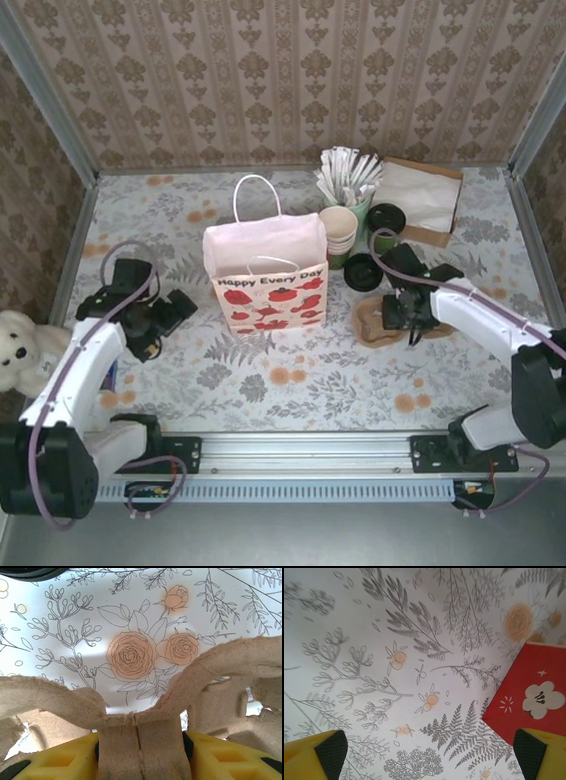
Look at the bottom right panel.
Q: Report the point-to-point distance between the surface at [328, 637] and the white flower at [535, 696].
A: approximately 19.5cm
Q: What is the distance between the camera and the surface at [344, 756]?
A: approximately 9.4cm
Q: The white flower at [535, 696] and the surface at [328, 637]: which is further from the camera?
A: the white flower at [535, 696]
